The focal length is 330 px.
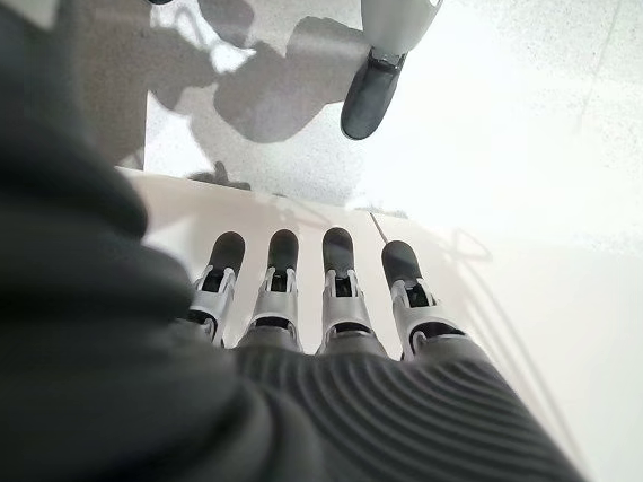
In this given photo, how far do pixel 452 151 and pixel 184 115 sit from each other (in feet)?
1.499

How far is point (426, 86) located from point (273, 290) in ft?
1.808

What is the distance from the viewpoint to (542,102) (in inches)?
22.42

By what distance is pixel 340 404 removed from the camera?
0.063 meters

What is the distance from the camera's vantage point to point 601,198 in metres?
0.601

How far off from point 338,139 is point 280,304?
511 millimetres

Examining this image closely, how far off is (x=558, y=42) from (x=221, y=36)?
0.515 metres

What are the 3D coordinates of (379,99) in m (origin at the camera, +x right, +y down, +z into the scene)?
(0.086, -0.214, 0.527)

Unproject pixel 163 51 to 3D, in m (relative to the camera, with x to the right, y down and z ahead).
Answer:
(-0.262, -0.314, 0.535)

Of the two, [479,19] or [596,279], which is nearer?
[596,279]

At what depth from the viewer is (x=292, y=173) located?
1.930 feet

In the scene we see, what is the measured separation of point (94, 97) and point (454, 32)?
60.3cm

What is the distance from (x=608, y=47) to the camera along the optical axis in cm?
54.8

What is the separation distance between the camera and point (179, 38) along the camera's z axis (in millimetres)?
530

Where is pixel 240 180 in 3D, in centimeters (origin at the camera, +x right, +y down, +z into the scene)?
(-14.4, -10.9, 58.7)

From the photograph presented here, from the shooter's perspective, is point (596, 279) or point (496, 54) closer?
point (596, 279)

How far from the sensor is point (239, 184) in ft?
1.927

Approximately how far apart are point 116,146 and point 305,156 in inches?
13.42

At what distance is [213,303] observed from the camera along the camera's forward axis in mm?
97

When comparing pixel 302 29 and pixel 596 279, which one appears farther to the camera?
pixel 302 29

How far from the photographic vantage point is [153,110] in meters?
0.558
